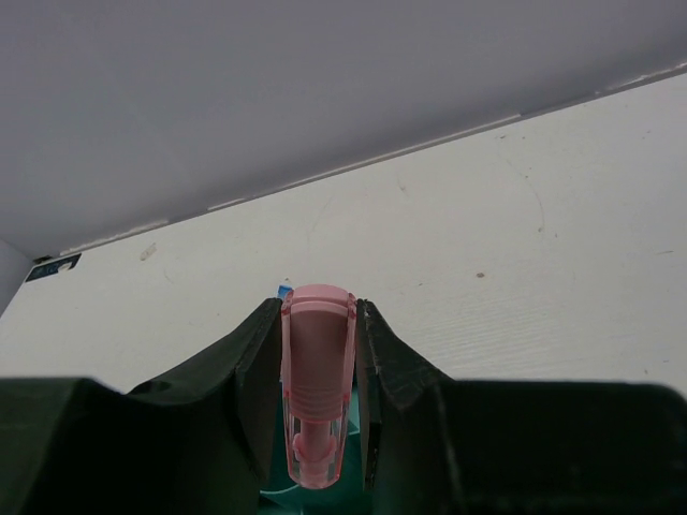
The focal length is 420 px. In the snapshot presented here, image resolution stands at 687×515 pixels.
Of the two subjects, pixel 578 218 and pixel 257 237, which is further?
pixel 257 237

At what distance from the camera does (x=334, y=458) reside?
0.535 feet

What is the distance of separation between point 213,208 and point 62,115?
0.229 meters

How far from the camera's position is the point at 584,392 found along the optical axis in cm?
3.3

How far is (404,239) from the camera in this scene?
0.454 meters

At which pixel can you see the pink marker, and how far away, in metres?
(315,418), 0.153 metres

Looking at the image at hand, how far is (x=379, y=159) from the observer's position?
0.589 m

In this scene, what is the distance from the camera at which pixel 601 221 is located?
381 mm

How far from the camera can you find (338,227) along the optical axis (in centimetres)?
50.4

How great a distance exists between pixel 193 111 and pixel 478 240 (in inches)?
15.35

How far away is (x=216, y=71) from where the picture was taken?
50.3 cm

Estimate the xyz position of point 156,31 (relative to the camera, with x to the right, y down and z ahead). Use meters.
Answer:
(-0.202, -0.259, 0.469)

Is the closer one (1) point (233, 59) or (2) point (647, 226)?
(2) point (647, 226)

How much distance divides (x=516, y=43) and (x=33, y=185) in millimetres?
698

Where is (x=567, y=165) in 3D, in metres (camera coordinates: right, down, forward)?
(0.244, -0.101, 0.439)

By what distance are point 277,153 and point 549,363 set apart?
0.434 metres

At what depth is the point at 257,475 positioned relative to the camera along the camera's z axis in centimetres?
9.2

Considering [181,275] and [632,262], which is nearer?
[632,262]
